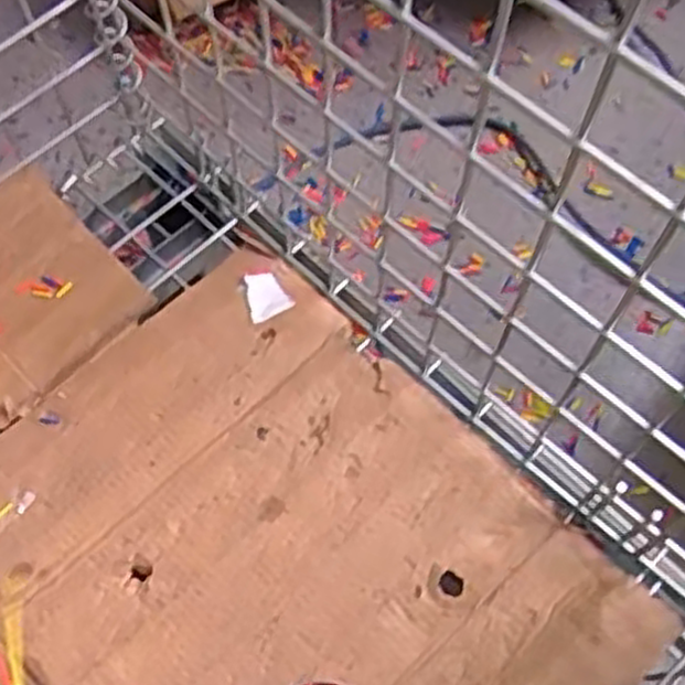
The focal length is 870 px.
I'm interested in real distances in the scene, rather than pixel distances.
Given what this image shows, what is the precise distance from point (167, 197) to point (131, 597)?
33.2 centimetres

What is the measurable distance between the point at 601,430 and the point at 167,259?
374mm

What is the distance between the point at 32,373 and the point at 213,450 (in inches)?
5.80

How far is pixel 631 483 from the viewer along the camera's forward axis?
52.7 cm

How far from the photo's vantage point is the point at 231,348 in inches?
25.86

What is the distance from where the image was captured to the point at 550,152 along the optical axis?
1.238 feet

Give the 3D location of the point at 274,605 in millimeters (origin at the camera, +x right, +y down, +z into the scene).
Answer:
(-46, 178, 568)

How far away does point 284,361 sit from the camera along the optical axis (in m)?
0.648

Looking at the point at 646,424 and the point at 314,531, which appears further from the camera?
the point at 314,531

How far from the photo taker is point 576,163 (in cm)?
37.1

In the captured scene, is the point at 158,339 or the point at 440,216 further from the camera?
the point at 158,339

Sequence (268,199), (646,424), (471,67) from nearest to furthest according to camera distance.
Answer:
(471,67), (646,424), (268,199)

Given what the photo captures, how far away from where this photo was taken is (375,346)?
0.664 meters

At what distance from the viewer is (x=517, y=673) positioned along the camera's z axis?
54.5 cm

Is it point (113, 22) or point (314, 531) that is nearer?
point (314, 531)

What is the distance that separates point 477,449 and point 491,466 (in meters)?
0.016

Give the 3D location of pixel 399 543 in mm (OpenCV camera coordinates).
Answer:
(40, 141, 589)

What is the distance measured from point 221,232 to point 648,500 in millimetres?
384

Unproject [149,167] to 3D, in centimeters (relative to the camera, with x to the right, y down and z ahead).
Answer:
(-16.1, -14.3, 74.1)

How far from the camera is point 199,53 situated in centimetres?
56.7

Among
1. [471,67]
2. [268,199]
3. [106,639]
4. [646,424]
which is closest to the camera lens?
[471,67]

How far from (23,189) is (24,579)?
0.999 feet

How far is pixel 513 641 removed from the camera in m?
0.560
